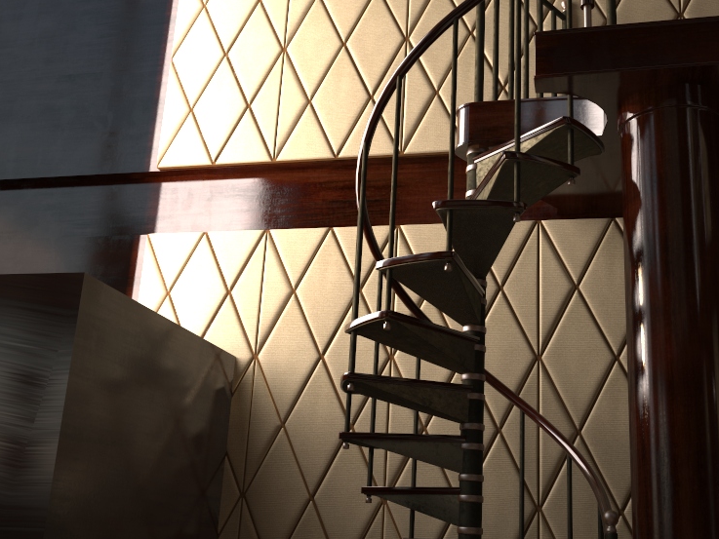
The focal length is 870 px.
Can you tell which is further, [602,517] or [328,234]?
[328,234]

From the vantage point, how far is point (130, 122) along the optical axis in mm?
4339

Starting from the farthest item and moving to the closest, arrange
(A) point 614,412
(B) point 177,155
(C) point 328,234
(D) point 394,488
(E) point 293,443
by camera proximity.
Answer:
(B) point 177,155
(C) point 328,234
(E) point 293,443
(A) point 614,412
(D) point 394,488

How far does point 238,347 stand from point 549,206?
4.87ft

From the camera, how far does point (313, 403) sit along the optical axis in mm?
3618

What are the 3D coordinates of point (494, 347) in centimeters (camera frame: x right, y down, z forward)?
(55, 32, 350)

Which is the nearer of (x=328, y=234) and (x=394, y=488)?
(x=394, y=488)

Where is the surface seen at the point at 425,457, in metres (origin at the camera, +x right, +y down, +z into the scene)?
(0.22, 0.63, 2.86)

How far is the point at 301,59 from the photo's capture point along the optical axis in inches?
164

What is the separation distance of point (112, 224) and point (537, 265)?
207 cm

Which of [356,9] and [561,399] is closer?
[561,399]

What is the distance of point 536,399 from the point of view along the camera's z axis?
3402 mm

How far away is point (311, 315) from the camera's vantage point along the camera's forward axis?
3.74 m

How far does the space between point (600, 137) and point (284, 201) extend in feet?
5.22

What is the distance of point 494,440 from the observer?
3.40m

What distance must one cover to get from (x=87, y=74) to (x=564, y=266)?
2.63 meters

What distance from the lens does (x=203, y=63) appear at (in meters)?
4.30

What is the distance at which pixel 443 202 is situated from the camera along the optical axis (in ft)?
8.76

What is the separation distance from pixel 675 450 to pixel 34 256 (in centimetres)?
314

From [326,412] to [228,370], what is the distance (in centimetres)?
46

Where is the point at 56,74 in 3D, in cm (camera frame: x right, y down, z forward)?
(-158, -102, 455)

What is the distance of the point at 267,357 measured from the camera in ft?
12.2

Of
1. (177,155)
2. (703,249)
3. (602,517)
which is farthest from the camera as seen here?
(177,155)
